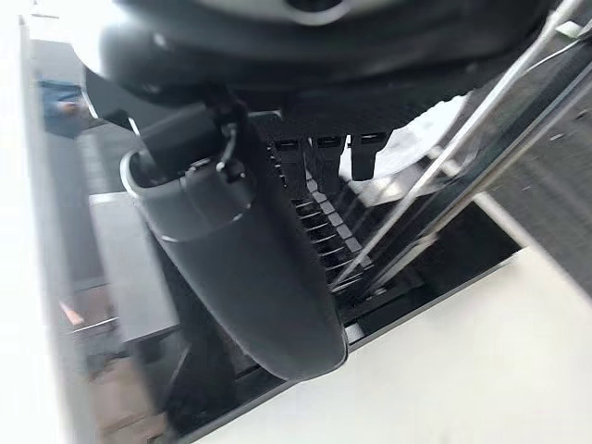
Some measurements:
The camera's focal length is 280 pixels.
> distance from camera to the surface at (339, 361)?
8.9 centimeters
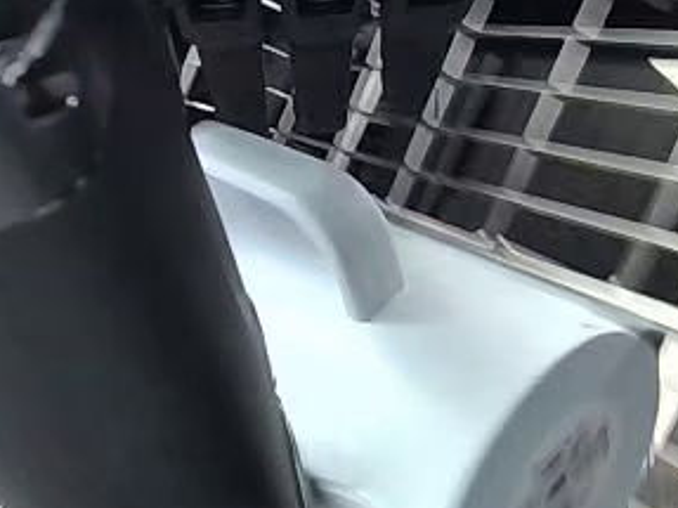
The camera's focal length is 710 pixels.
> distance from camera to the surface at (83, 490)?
6.7 centimeters
